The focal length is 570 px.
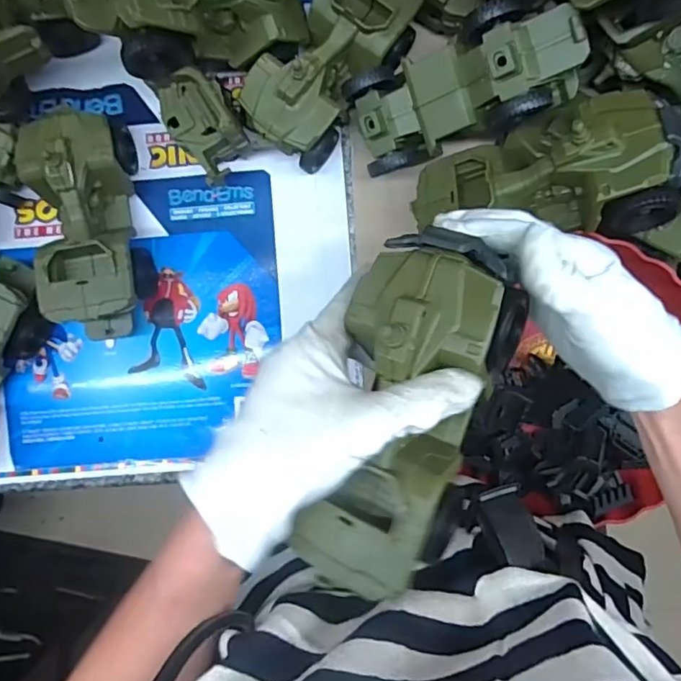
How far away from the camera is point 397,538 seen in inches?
10.95

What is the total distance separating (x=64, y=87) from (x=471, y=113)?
379 mm

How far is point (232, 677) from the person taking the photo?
26.0 centimetres

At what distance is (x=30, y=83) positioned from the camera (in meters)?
0.526

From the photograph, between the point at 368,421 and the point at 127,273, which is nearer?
the point at 368,421

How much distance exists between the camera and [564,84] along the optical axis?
42.3cm

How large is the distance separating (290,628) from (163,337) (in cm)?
31.4

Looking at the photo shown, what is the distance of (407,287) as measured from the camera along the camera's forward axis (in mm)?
294

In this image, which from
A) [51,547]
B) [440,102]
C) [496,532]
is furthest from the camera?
[51,547]

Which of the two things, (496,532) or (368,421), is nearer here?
(368,421)

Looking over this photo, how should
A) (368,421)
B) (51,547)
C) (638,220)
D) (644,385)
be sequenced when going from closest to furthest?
1. (368,421)
2. (644,385)
3. (638,220)
4. (51,547)

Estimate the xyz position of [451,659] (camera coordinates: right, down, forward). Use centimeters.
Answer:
(5.0, 14.3, 25.7)

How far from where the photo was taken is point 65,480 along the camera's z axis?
20.80 inches

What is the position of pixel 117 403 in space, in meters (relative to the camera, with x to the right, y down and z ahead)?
(-0.204, 0.057, 0.528)

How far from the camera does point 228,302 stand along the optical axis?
0.527 metres

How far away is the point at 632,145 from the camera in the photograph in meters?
0.359

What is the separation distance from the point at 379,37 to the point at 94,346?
368 millimetres

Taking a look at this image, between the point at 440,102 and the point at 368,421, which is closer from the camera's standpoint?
the point at 368,421

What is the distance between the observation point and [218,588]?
0.952ft

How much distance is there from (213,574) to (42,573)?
101.1 cm

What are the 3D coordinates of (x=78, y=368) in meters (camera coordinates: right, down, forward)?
(-0.240, 0.026, 0.529)

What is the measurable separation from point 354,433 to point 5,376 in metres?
0.403

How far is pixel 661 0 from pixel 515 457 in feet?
1.147
